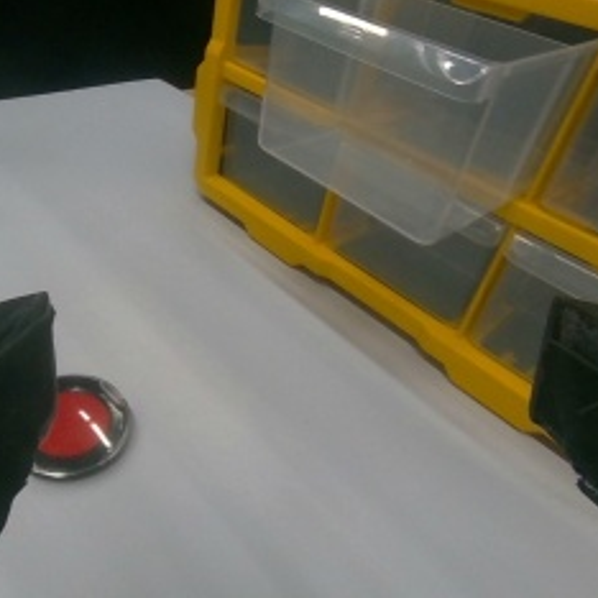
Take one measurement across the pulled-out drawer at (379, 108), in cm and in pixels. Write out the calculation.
Real size ≈ 12.9 cm
Edge pixels: (272, 81), (537, 148)
Size in pixels = √((537 - 272)² + (148 - 81)²) = 273 px
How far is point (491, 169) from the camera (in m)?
0.24
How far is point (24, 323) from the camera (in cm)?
8.3
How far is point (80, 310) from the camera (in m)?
0.36
